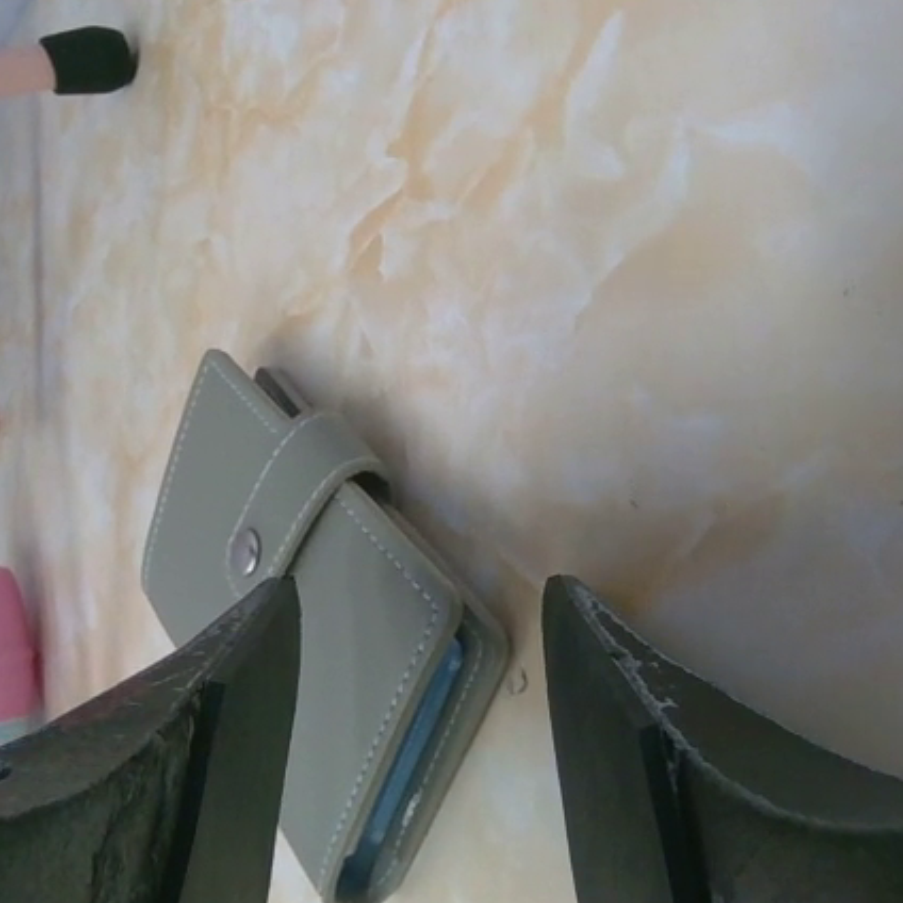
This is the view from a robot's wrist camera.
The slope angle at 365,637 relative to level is 2°.
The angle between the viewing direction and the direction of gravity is 50°.
